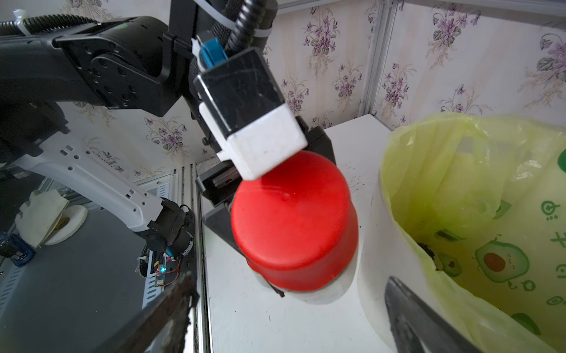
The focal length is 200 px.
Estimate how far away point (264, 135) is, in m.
0.086
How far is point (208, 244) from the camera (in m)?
0.521
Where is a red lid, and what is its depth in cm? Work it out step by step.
Pixel: (293, 212)
Endpoints: (244, 253), (350, 198)
Size in the image = √((350 − 244)² + (253 − 198)²) = 119 px
Physical size ≈ 5.6 cm
Depth = focal length × physical size ÷ size in the image = 200 × 5.6 ÷ 119 = 9.4 cm
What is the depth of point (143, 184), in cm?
69.5
